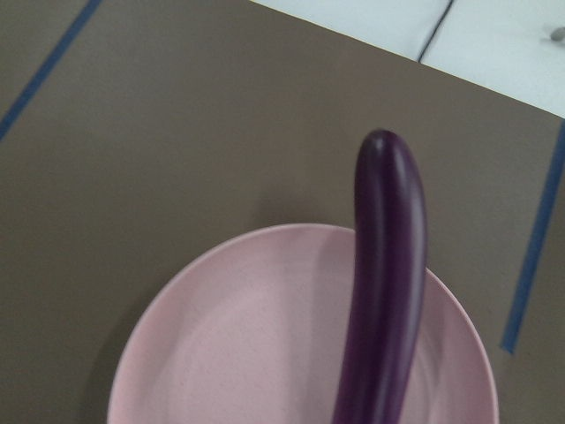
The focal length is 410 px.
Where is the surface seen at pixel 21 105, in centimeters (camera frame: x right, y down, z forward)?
(-19.0, -7.9, 29.7)

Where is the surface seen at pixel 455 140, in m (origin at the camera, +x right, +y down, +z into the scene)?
(0.137, -0.059, 0.325)

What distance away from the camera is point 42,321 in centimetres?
26.6

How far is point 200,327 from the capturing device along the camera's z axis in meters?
0.246

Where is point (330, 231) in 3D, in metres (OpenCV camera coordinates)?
(0.029, 0.011, 0.254)

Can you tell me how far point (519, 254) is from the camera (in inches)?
11.91

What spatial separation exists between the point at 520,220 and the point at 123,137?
30.3 centimetres

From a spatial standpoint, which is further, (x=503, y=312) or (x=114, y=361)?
(x=503, y=312)

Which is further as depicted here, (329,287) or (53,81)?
(53,81)

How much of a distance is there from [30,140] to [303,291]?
22.1cm

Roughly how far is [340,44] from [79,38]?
0.205 metres

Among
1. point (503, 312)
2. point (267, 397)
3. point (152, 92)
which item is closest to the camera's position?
point (267, 397)

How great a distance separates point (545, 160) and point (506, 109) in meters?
0.051

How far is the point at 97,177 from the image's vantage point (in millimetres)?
292

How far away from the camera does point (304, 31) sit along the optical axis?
1.105 feet

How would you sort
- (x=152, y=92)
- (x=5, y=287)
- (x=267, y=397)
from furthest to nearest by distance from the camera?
(x=152, y=92)
(x=5, y=287)
(x=267, y=397)

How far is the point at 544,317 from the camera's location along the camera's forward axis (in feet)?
0.931

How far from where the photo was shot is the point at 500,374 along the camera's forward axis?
26.9cm

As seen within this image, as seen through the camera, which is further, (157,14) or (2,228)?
(157,14)

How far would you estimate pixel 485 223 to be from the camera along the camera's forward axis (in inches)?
12.21

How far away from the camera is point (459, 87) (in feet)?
1.102

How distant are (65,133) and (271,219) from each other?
16.1cm

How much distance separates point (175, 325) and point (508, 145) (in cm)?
28.5
